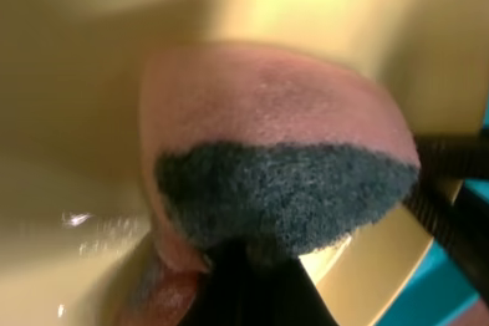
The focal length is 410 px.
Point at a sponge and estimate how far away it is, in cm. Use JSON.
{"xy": [283, 162], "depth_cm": 7.2}
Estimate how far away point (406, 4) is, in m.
0.098
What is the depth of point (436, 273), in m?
0.172
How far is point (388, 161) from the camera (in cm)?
8.0
